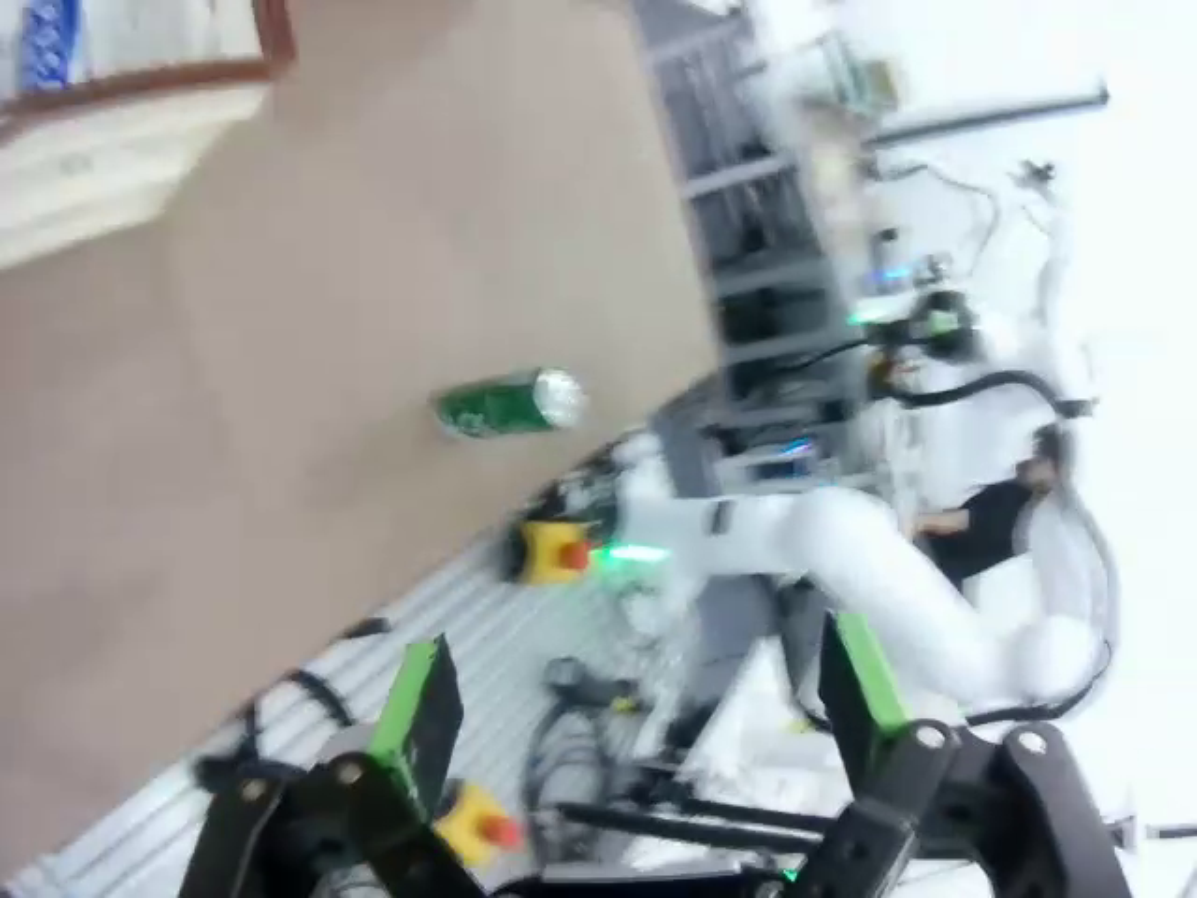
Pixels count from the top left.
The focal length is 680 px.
The width across the green can located at (x=537, y=401) works out to 47 mm.
The scene depth at the green can located at (x=537, y=401) is 523 mm.
